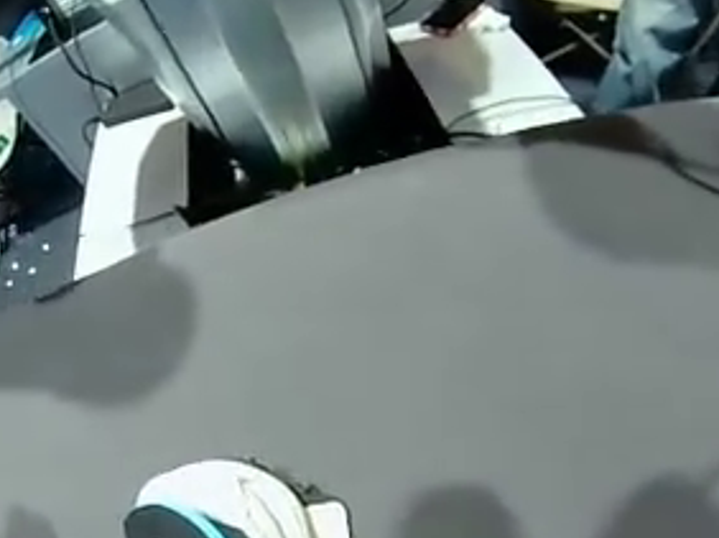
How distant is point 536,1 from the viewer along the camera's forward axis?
141.4cm

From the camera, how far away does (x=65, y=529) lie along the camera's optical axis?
325 millimetres

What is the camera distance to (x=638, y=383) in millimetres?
301

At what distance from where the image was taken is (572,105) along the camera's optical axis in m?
0.749

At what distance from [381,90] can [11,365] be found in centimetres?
63.7

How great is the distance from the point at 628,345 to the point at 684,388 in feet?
0.154

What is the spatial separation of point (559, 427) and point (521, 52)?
0.740m

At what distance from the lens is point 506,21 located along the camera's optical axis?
2.989 feet

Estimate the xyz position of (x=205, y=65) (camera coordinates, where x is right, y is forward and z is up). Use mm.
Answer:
(-198, 667, 280)

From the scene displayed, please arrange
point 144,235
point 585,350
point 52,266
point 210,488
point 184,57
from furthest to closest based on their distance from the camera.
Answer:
point 52,266 > point 144,235 > point 184,57 > point 585,350 > point 210,488

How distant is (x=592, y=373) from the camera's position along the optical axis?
31.2 cm

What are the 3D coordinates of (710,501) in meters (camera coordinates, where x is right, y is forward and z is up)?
(0.211, 0.249, -0.123)

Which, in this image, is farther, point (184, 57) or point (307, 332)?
point (184, 57)

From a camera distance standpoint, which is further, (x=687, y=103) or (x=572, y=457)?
(x=687, y=103)

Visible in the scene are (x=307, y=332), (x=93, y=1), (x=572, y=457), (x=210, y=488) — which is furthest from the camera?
(x=93, y=1)

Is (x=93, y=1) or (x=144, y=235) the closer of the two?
(x=93, y=1)

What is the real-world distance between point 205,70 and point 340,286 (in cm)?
44.9

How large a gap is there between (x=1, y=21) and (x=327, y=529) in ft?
4.212

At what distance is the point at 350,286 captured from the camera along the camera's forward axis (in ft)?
1.266

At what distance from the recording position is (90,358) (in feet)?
1.338

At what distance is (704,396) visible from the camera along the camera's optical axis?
0.285 meters

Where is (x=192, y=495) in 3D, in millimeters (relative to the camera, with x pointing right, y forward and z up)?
(-72, 209, -95)

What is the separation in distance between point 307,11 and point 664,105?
0.426 m
